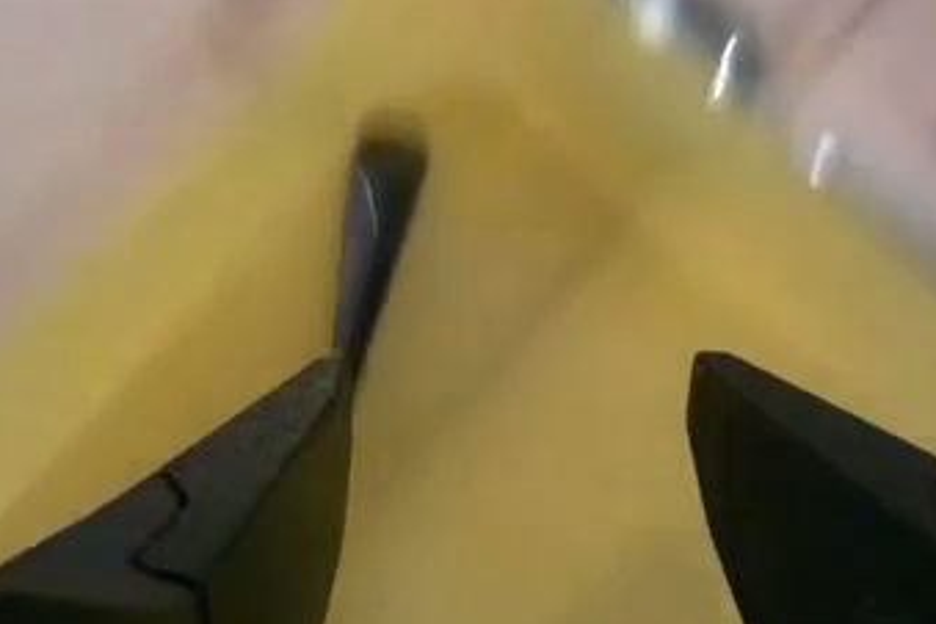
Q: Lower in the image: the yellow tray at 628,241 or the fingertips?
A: The fingertips.
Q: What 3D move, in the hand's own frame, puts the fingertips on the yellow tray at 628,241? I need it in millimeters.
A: Right by 38mm / down by 26mm / forward by 122mm.
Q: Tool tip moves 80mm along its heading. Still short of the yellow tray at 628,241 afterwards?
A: Yes.
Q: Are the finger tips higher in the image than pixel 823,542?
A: Yes.
